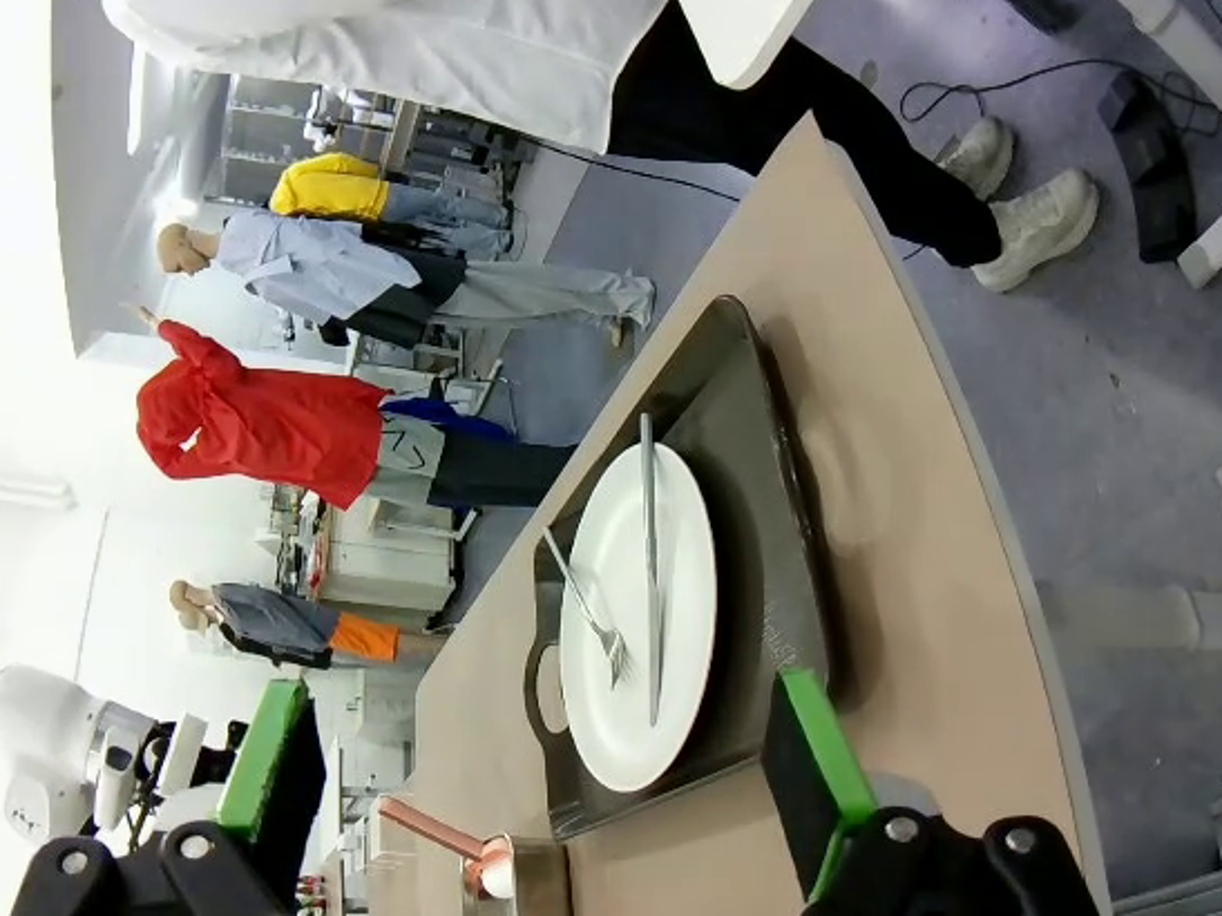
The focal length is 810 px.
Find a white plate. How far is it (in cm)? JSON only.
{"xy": [624, 751], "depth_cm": 57.6}
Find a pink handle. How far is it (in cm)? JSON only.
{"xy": [463, 845], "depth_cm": 73.4}
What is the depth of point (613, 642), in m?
0.628
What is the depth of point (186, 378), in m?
2.525
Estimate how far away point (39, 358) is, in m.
4.327
